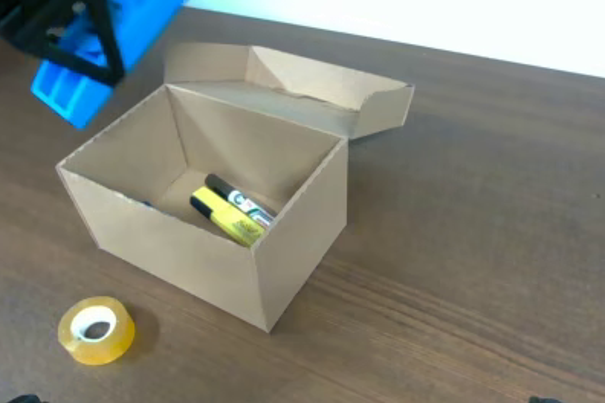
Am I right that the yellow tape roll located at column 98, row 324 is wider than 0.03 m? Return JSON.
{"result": true}
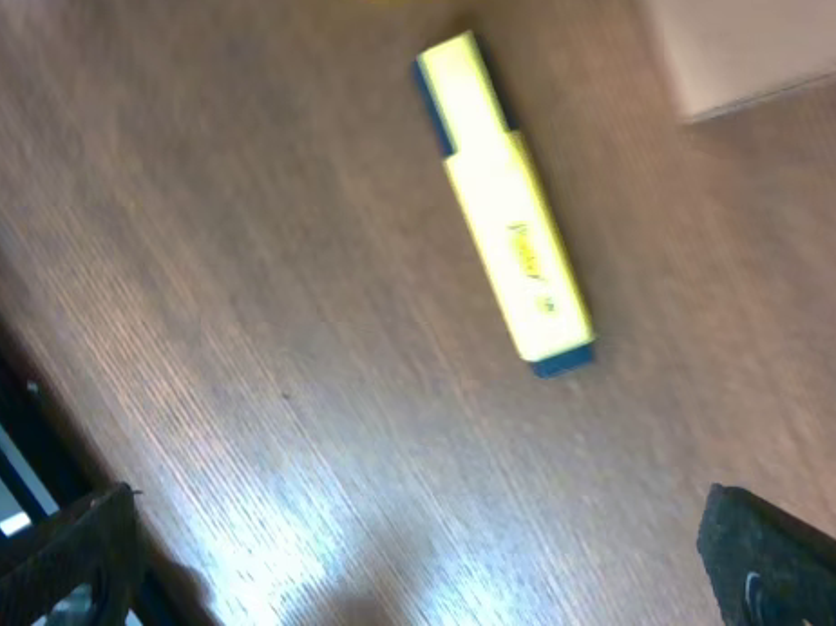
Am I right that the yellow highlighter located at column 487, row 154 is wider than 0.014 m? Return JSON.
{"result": true}
